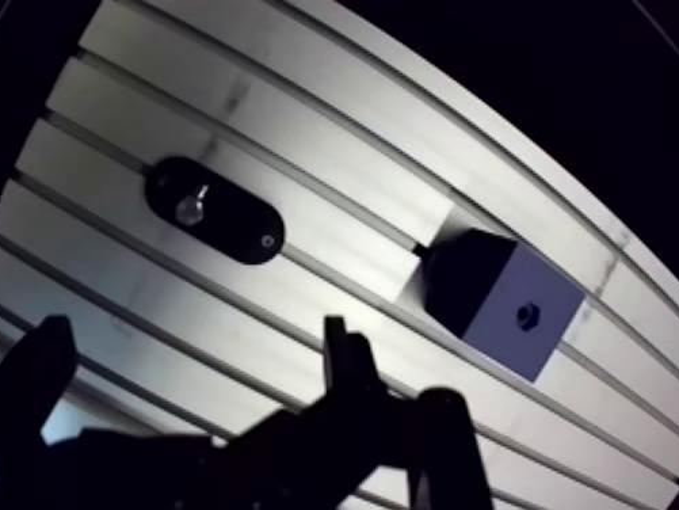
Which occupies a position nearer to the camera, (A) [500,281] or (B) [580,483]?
(A) [500,281]

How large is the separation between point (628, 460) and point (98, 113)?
1.997ft

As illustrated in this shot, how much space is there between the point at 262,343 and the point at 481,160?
21.6cm

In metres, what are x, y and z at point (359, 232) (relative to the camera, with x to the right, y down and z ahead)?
(0.015, -0.016, 0.376)

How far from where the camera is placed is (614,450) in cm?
47.1

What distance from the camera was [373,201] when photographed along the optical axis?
1.227 ft

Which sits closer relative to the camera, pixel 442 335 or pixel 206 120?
pixel 206 120

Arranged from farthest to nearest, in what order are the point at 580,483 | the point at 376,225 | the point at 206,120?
the point at 580,483, the point at 376,225, the point at 206,120

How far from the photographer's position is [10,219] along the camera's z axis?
32.4cm

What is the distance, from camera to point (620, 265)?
1.406 feet

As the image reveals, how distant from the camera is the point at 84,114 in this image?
12.73 inches

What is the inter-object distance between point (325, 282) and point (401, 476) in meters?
0.189

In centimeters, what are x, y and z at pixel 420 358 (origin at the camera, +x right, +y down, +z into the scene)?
(6.5, 8.1, 40.3)

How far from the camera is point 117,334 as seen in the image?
0.354 meters

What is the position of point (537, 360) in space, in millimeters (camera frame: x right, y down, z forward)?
(141, 73, 343)

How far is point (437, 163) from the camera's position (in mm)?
378

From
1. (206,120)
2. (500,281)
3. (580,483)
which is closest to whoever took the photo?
(500,281)

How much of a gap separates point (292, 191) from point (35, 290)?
0.204m

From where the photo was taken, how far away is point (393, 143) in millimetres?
370

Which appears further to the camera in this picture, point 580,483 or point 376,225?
point 580,483

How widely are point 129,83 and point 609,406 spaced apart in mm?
515

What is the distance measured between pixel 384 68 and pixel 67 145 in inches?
9.30

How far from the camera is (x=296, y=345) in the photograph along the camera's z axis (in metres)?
0.381
